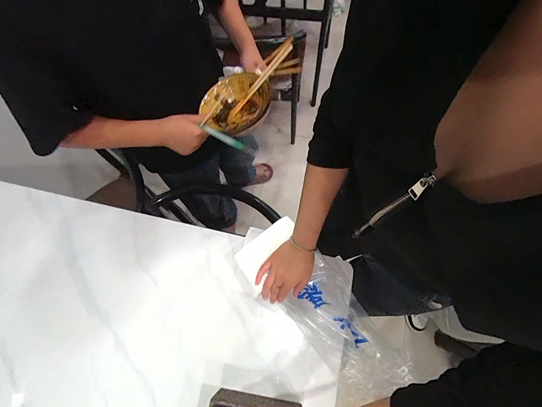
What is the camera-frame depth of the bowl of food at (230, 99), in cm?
63.8
